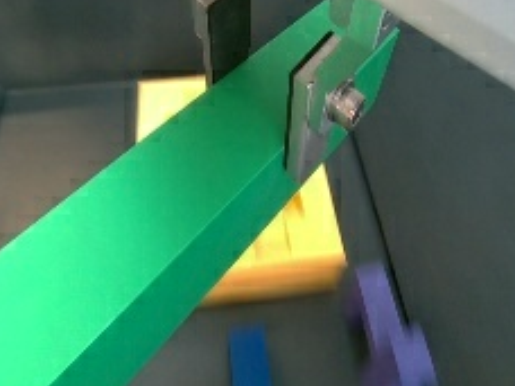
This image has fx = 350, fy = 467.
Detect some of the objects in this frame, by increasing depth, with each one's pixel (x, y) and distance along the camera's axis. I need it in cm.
blue block: [371, 305], 34.7 cm
yellow block: [301, 251], 38.6 cm

